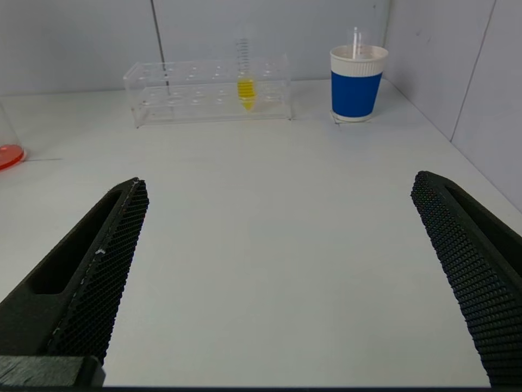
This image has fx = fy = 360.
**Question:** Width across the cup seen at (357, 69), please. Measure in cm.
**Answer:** 6 centimetres

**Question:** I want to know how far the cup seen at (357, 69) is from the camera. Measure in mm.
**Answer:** 458 millimetres

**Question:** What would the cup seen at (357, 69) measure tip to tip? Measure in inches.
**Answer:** 4 inches

